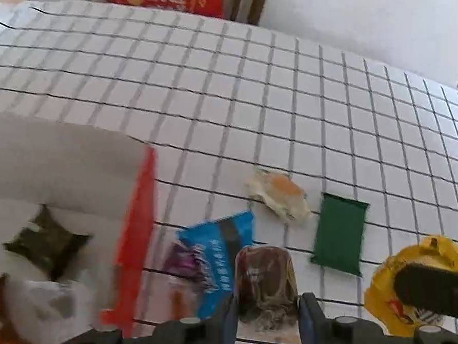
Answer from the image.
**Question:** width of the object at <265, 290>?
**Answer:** 2.4 centimetres

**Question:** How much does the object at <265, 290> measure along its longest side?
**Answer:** 3.5 centimetres

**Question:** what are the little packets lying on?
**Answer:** a table with a checked covering

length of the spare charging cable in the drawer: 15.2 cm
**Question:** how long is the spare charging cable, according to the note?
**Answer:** 15.2 cm

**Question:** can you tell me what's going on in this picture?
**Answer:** a gripper is holding a small brownish packet above a table with several colorful wrapped items on it, next to a white box with a red edge.

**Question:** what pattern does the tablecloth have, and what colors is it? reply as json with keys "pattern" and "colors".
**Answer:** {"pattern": "grid", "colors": ["white", "dark gray"]}

